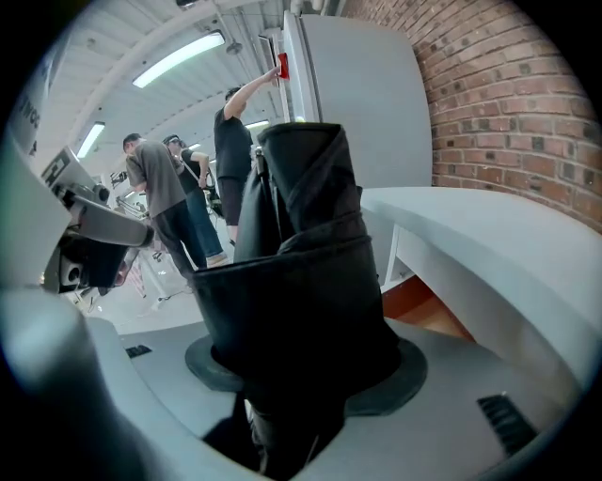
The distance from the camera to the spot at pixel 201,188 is 128 centimetres.
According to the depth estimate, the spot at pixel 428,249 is 11 centimetres from the camera.
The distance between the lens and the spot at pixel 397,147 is 41 centimetres.
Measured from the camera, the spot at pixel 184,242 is 102 centimetres away.
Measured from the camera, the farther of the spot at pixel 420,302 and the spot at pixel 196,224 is the spot at pixel 196,224.
